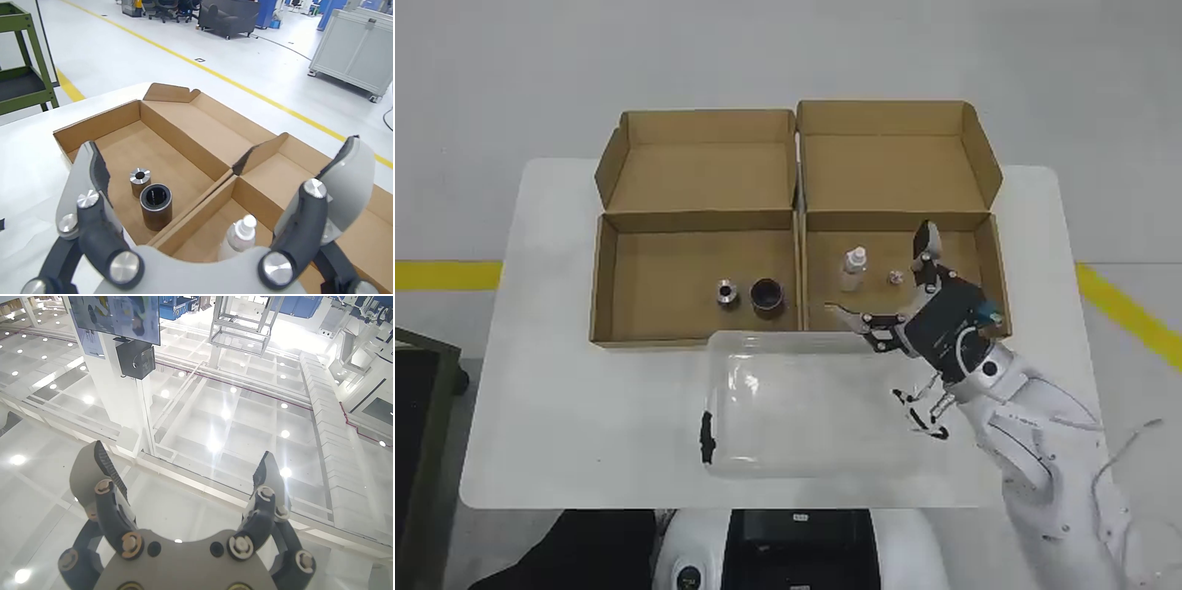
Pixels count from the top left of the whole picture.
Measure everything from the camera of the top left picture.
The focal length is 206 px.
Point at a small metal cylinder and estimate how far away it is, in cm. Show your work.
Pixel: (141, 180)
Opposite edges: (131, 189), (147, 169)
Apparent size = √((147 − 131)² + (189 − 169)²) = 26 px
True size ≈ 4.6 cm
Depth = focal length × true size / apparent size = 206 × 4.6 / 26 = 36.4 cm
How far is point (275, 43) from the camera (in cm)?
360.8
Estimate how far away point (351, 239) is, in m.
0.327
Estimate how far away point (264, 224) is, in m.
0.382
